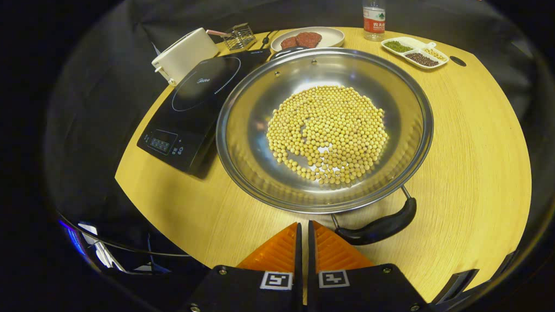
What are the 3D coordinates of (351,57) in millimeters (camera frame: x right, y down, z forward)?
(108, -174, 212)

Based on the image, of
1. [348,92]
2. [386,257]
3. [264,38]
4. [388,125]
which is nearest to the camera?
[386,257]

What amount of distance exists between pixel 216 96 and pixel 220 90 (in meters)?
0.020

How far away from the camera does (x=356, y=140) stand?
0.687 ft

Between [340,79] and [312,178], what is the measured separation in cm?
18.4

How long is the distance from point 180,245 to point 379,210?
32.4 cm

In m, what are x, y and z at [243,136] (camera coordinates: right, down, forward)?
(-0.046, -0.030, 0.233)

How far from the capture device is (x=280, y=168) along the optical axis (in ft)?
0.736

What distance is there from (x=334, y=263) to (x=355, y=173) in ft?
0.450

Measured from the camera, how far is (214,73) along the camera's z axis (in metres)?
0.351

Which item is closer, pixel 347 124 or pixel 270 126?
pixel 347 124

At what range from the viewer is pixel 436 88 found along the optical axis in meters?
0.212

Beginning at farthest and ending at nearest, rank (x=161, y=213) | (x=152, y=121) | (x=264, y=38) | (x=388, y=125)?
1. (x=264, y=38)
2. (x=152, y=121)
3. (x=161, y=213)
4. (x=388, y=125)

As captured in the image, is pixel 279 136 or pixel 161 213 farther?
pixel 161 213

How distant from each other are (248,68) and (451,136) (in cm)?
40.1

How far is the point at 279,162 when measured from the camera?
23.0cm

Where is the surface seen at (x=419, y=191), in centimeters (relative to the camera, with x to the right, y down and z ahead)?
(17.7, 5.3, 16.3)

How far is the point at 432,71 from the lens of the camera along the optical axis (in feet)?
0.758

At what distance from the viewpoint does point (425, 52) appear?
0.793 feet

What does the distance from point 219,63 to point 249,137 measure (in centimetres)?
30.1

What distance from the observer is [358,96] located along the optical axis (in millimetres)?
232

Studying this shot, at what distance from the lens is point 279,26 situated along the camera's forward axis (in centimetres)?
51.1
